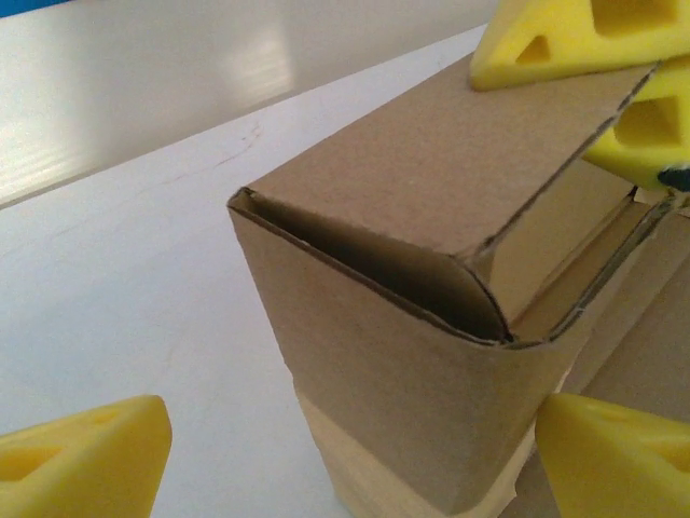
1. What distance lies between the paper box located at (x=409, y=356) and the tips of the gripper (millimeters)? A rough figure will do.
roughly 35 mm
